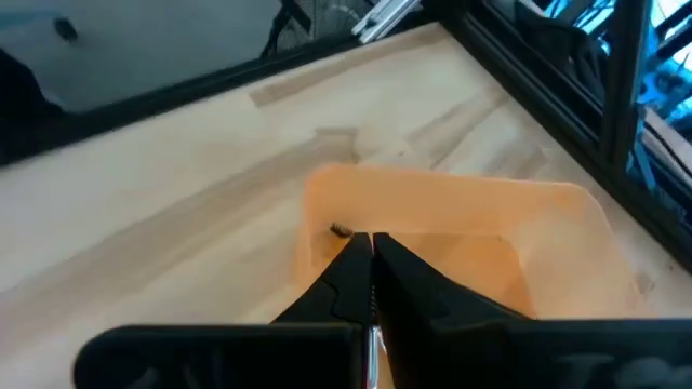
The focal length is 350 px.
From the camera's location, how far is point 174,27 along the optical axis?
4.499ft

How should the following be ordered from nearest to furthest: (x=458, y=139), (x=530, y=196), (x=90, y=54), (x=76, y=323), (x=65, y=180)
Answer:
(x=76, y=323) → (x=65, y=180) → (x=530, y=196) → (x=458, y=139) → (x=90, y=54)

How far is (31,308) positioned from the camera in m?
0.17

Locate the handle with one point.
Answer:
(372,337)

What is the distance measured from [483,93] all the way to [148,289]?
0.33m

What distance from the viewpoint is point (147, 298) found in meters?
0.18

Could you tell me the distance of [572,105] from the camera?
1.153 ft

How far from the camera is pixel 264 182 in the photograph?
0.770 feet

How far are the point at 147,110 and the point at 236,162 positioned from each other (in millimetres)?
68

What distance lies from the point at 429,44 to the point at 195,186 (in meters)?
0.27

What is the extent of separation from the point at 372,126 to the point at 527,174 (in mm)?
147

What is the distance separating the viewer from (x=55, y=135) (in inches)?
8.16

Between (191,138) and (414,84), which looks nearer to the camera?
(191,138)

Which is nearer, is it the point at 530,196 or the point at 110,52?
the point at 530,196

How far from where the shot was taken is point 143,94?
23.7cm

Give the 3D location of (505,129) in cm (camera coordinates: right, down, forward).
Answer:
(15.3, -6.0, 33.2)

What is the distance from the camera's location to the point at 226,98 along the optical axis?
257mm

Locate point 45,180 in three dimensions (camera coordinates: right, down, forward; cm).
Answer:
(-16.7, -0.6, 19.5)
